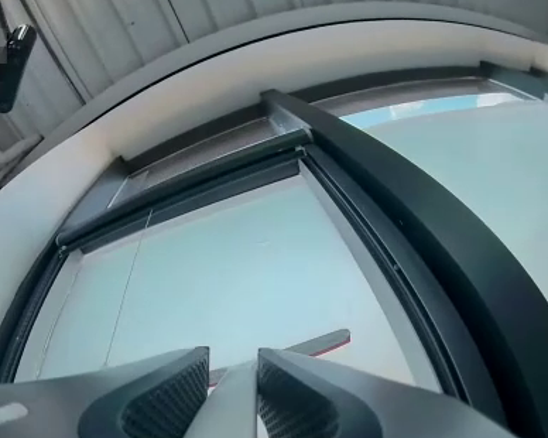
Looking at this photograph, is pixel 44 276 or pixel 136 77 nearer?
pixel 44 276

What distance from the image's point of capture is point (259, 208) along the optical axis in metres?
0.521

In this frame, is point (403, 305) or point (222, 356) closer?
point (403, 305)

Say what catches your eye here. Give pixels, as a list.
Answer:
- squeegee blade [314,345]
- window glass [198,273]

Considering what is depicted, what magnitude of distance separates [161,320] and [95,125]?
1241 millimetres

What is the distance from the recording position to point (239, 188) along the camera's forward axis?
0.565m

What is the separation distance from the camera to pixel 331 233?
1.338 ft

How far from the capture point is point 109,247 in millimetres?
552

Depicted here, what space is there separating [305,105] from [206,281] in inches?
24.87

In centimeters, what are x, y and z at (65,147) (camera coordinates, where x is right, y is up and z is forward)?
(-90.9, 35.7, 67.5)

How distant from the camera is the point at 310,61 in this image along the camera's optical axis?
1.067 metres

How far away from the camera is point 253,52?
0.992m

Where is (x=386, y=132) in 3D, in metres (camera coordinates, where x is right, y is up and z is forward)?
(0.376, 0.291, 0.674)

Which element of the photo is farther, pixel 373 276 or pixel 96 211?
pixel 96 211

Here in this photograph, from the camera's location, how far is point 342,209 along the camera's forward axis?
36.2cm

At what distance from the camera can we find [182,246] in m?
0.482

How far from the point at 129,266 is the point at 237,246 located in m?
0.316

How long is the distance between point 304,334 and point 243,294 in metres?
0.124
